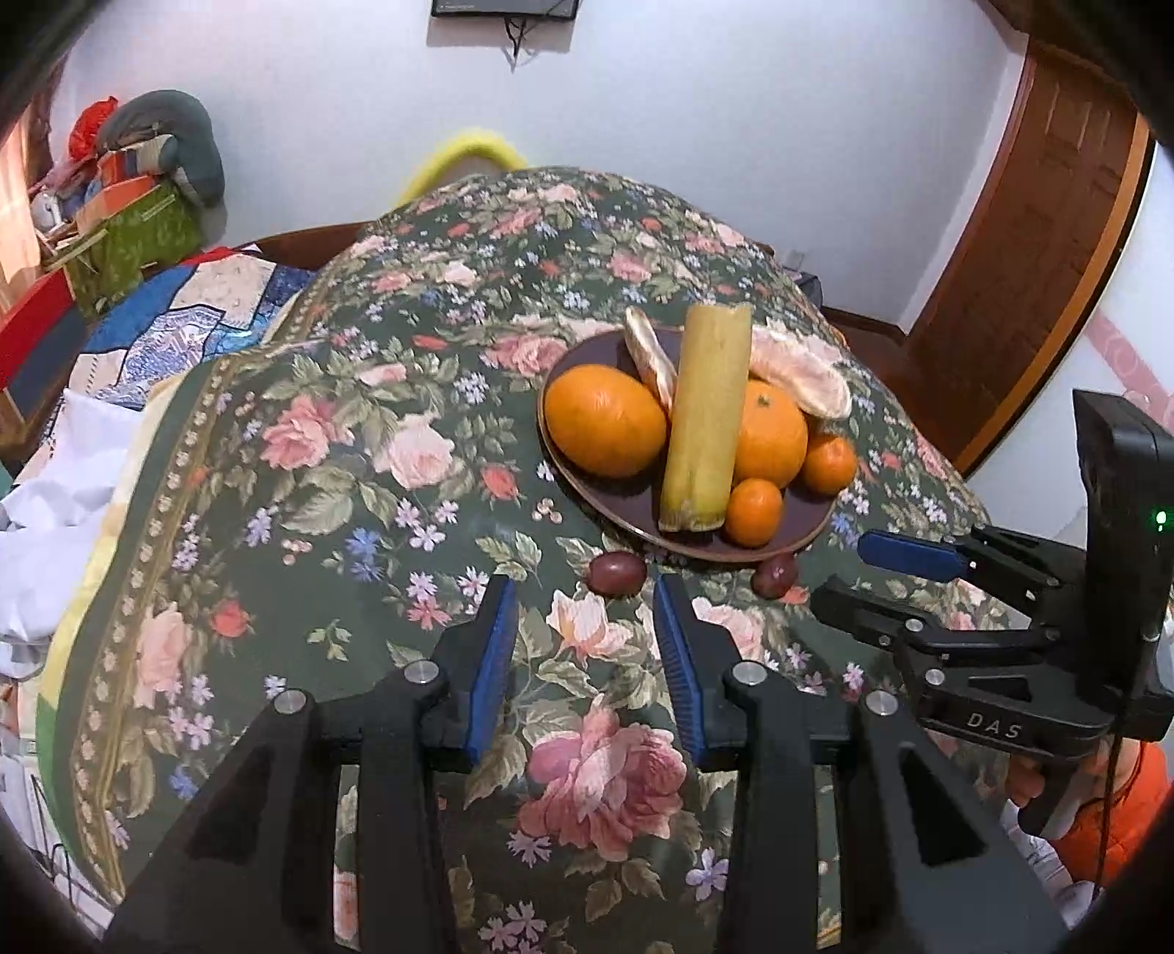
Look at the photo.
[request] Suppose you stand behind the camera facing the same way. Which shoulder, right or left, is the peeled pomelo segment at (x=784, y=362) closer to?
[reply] Right
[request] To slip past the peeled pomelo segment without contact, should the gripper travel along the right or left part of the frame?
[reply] Left
